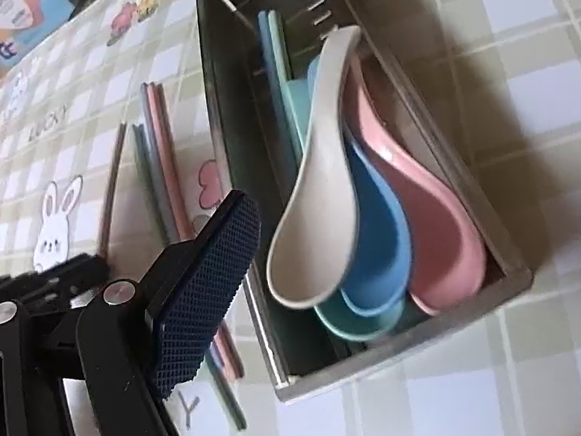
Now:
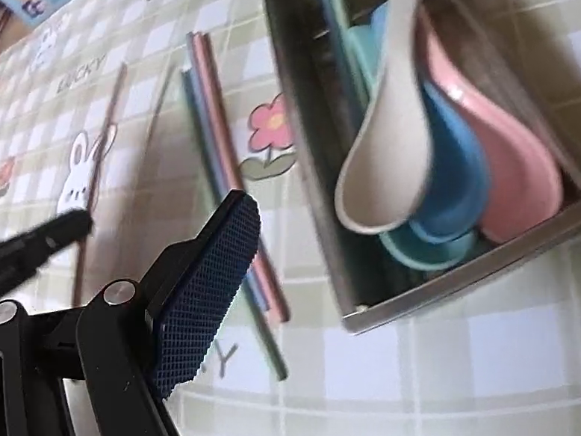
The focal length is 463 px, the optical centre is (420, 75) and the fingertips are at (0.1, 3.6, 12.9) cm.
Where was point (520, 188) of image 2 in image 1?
[447, 257]
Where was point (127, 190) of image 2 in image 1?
[94, 243]
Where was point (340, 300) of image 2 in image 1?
[273, 372]
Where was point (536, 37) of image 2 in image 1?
[474, 84]
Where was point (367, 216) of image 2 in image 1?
[297, 289]
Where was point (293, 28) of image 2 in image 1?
[237, 80]
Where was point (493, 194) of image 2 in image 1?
[420, 263]
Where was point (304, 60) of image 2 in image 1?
[247, 115]
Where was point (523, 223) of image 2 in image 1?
[450, 295]
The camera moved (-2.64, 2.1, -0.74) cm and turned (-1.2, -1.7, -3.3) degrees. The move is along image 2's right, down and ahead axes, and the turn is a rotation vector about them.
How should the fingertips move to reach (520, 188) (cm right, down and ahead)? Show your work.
Match in image 1: (447, 257)
Lens distortion: small
Without the rotation = (447, 257) rotated by (1.2, 1.7, 3.3) degrees = (450, 248)
Shift in x = 450 − 520 = -70 px
Pixels from centre = 450 − 420 = 30 px
Depth = (focal length × move right − pixels from centre × move ahead) / shift = (463 × (-2.64) − 30 × (-0.74)) / (-70) = (-1222.32 − (-22.2)) / (-70) = -1200.12 / (-70) = 17.1 cm
Right of the camera ≈ 3.9 cm
Down from the camera ≈ 4.3 cm
From the fingertips = (right, down, depth) − fingertips = (3.9, 4.3, 17.1) − (0.1, 3.6, 12.9) = (3.8, 0.7, 4.2) cm
Between the fingers? no
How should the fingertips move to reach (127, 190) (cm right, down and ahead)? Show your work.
Match in image 1: (94, 243)
Lens distortion: too large to triangulate
Depth by eye ≈ 27.0 cm
Right of the camera ≈ -20.6 cm
Down from the camera ≈ 8.0 cm
From the fingertips = (right, down, depth) − fingertips = (-20.6, 8.0, 27.0) − (0.1, 3.6, 12.9) = (-20.7, 4.4, 14.1) cm
Between the fingers? no
